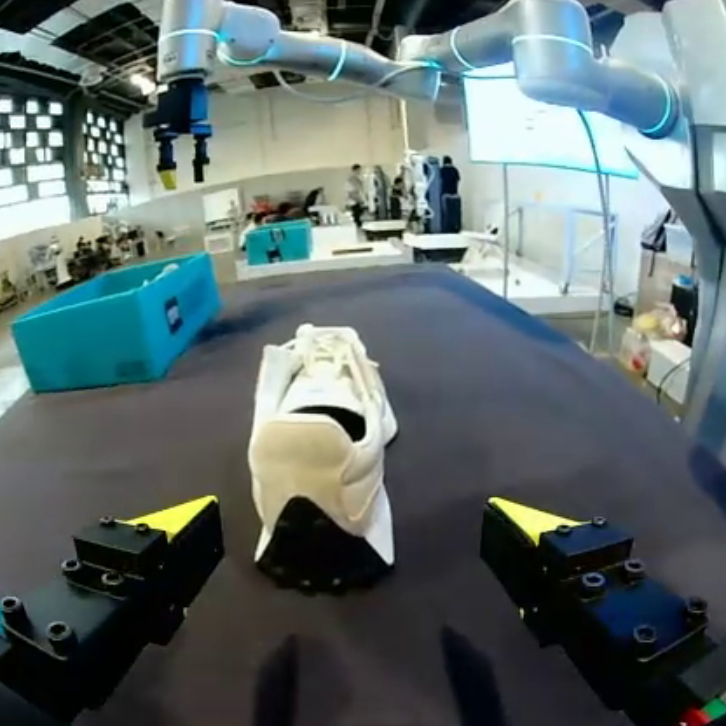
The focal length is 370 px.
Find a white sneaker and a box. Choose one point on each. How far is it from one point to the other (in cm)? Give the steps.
White sneaker: at (325, 421), depth ≈ 17.7 cm
Box: at (285, 241), depth ≈ 158.2 cm
Gap across the image ≈ 65.4 cm
Depth gap = 158.2 − 17.7 = 140.5 cm
Straight-line distance = √(gap across the image² + depth gap²) = √(65.4² + 140.5²) = 155.0 cm
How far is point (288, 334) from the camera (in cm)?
62.4
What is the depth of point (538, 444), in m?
0.32
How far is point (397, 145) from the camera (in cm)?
572.7
